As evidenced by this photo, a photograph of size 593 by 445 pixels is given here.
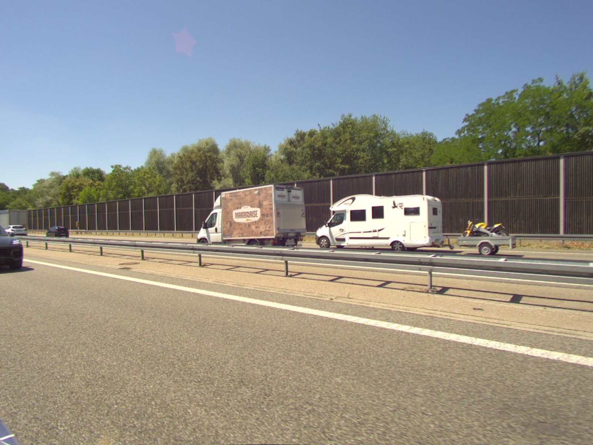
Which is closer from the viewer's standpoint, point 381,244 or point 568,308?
point 568,308

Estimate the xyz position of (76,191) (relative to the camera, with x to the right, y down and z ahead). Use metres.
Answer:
(-43.99, -6.12, 71.12)

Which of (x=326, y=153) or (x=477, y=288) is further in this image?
(x=326, y=153)

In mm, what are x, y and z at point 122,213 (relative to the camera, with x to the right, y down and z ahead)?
(-27268, -1434, 56068)

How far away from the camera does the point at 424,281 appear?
9227 mm

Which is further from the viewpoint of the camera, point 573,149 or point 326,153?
point 326,153

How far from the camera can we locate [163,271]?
11.9 meters

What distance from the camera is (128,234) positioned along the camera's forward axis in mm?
50728

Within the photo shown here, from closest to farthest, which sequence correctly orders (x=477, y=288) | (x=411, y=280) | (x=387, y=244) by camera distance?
(x=477, y=288)
(x=411, y=280)
(x=387, y=244)

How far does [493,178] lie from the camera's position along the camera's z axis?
25.3 meters

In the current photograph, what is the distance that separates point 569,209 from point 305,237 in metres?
18.1

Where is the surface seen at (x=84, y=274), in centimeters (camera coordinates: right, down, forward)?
(-676, 161, 1132)

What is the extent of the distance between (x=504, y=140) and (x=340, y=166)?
60.2 feet

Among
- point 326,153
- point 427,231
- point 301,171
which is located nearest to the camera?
point 427,231

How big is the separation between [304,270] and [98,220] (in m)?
60.6

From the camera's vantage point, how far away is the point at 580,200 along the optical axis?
74.6ft

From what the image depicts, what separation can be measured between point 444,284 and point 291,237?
22.6 feet

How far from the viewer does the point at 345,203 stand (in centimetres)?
1364

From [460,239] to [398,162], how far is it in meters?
37.2

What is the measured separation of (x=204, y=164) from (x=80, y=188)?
4066 cm

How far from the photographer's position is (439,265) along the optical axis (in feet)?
25.4

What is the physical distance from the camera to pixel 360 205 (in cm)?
1467

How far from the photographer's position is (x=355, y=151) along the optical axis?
47886mm
